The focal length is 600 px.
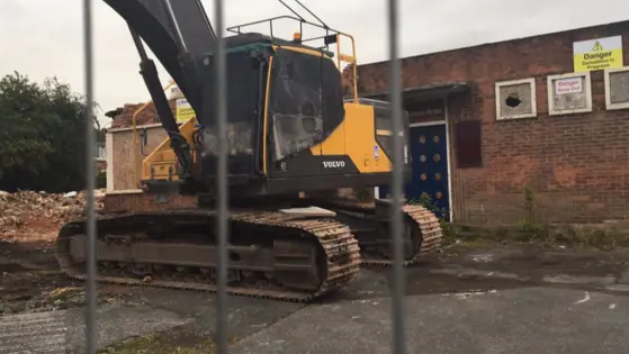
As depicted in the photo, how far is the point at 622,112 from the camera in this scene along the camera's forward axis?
10644 mm

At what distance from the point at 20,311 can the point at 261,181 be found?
2.78 metres

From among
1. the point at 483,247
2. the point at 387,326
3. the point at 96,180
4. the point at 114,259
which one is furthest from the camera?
the point at 483,247

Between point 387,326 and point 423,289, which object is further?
point 423,289

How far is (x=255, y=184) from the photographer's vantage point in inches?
257

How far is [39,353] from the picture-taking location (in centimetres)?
454

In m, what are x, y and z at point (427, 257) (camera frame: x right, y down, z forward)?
(1.78, 1.28, 9.43)

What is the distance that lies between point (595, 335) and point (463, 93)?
804 centimetres

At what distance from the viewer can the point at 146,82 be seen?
7361 millimetres

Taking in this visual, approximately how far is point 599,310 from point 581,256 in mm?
3876

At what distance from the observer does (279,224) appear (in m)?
6.52

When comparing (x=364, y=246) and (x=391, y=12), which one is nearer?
(x=391, y=12)

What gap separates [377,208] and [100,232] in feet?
12.7

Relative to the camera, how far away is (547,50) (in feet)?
37.4

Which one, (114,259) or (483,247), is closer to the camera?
(114,259)

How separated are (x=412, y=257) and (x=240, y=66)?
12.9ft

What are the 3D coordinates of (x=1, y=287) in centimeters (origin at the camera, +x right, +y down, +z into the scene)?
(-401, 141, 765)

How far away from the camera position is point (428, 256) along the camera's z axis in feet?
31.3

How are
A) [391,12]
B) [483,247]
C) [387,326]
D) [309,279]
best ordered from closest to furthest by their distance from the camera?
[391,12] < [387,326] < [309,279] < [483,247]

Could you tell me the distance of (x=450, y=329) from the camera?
505 cm

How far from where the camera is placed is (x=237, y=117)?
21.9ft

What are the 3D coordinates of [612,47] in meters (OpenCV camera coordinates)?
(5.43, -2.36, 10.79)

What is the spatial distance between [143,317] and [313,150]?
8.47 ft
